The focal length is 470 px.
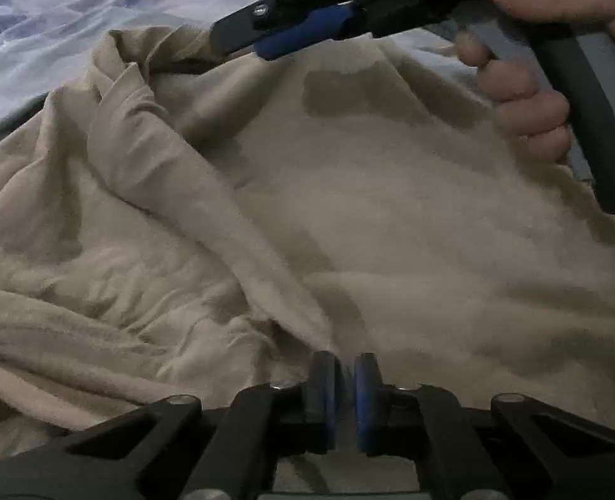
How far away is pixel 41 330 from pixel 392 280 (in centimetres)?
15.1

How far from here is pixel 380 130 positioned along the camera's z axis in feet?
0.920

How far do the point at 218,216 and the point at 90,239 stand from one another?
6.8cm

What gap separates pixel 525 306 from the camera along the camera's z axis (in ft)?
0.678

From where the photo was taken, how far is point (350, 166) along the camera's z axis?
26.4 centimetres

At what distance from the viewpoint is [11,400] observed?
0.131m

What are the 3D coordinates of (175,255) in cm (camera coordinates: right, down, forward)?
(-6.0, 0.3, 20.9)

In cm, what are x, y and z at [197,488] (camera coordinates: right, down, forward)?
(-1.7, 3.6, 6.3)

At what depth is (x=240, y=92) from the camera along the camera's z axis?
0.908 feet

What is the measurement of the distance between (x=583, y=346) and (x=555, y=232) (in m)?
0.078

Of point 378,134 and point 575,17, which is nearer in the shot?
point 575,17

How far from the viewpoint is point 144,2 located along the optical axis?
64.4 cm

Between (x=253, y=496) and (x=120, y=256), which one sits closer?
(x=253, y=496)

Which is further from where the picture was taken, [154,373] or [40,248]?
[40,248]

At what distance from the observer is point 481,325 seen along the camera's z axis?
19.8 cm

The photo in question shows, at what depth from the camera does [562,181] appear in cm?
26.3

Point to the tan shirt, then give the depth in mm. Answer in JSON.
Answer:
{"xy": [383, 210], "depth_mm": 246}

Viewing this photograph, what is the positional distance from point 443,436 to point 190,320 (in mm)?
129
